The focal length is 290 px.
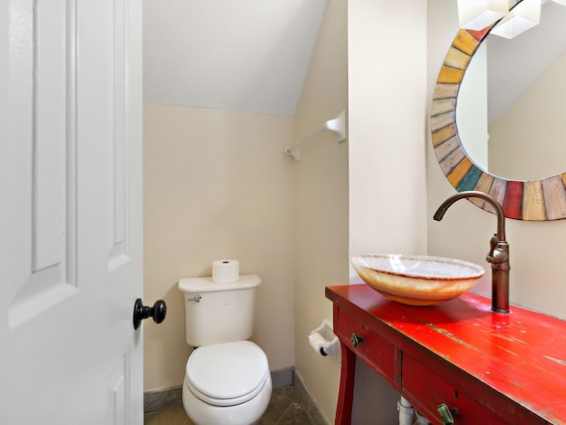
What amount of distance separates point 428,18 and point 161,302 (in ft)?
5.05

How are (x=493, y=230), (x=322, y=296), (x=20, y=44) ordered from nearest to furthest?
(x=20, y=44), (x=493, y=230), (x=322, y=296)

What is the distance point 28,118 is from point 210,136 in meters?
1.56

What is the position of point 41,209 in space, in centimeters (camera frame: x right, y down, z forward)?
(-24, 0, 30)

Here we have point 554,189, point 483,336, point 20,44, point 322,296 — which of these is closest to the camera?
point 20,44

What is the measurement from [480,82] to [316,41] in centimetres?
84

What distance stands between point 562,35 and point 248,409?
1.64 m

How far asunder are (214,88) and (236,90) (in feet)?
0.41

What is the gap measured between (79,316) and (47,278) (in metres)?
0.09

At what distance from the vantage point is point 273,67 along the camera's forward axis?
5.37 feet

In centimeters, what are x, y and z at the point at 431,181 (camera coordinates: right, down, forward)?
(66, -14, 124)

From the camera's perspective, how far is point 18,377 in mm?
253

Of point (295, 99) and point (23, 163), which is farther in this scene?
point (295, 99)

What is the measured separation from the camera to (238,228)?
1.82 metres

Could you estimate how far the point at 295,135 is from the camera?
1875 millimetres

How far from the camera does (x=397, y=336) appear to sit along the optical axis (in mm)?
703

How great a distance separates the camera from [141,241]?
2.24 feet

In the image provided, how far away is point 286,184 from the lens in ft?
6.19

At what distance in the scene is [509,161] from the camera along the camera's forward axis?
93cm

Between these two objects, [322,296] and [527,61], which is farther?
[322,296]

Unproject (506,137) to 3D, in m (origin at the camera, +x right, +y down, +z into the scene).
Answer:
(0.76, -0.25, 0.94)

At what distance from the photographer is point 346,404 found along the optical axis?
105 cm

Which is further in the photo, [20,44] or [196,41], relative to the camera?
[196,41]
